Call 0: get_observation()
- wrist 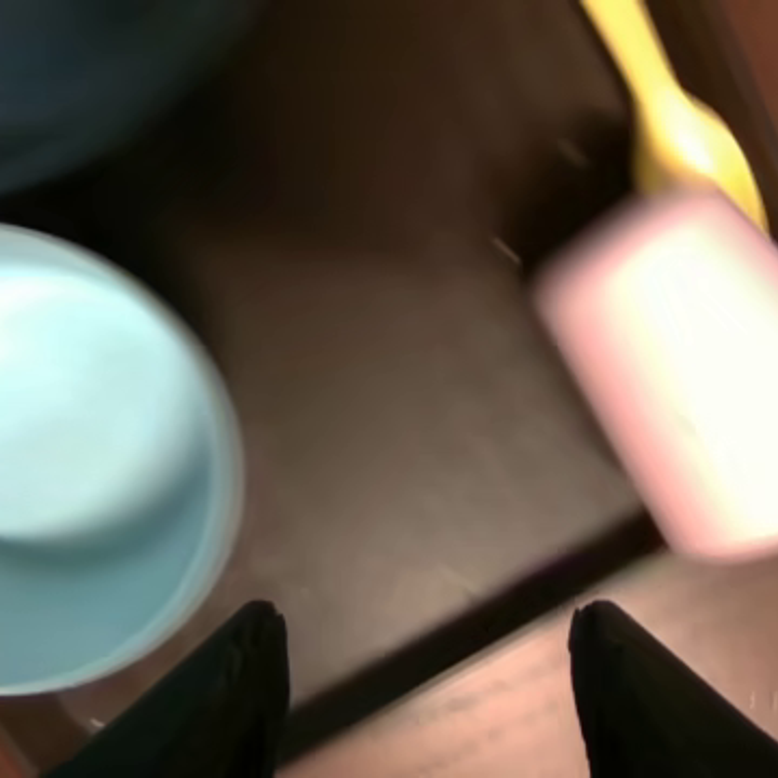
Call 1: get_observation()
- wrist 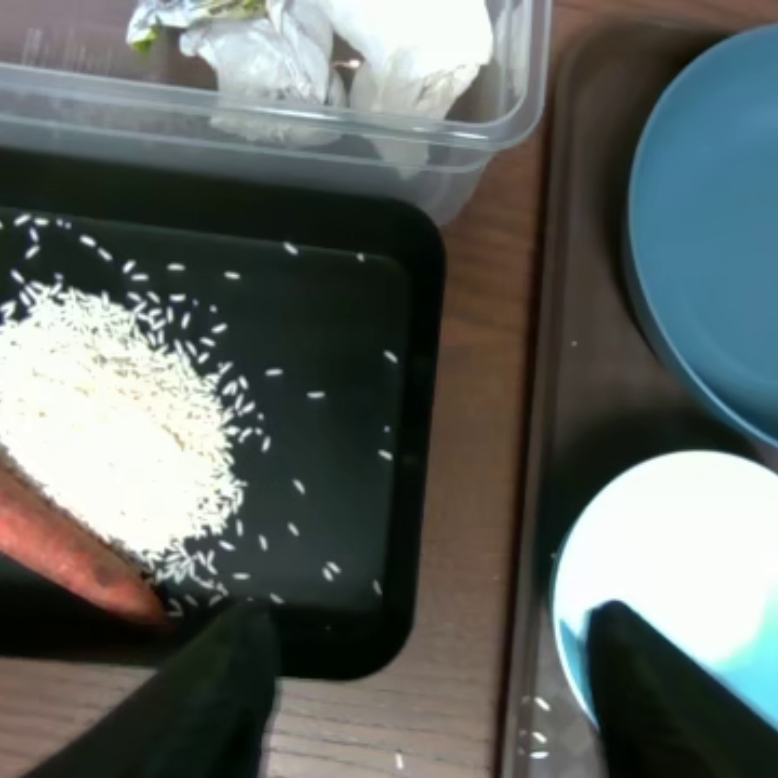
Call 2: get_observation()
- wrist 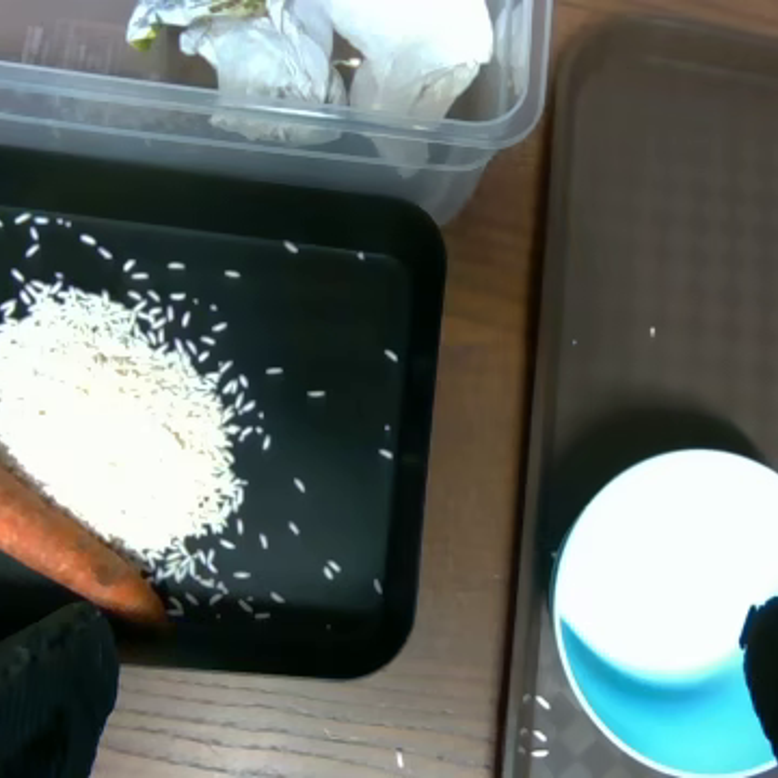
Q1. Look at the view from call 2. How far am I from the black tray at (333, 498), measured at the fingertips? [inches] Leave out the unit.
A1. 8.2

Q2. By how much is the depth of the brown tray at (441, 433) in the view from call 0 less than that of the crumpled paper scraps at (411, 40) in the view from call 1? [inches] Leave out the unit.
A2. 2.2

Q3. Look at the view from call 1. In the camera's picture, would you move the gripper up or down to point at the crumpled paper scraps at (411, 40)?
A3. up

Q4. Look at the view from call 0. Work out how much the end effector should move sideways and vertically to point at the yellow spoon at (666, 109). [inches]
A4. right by 2.9, then up by 2.2

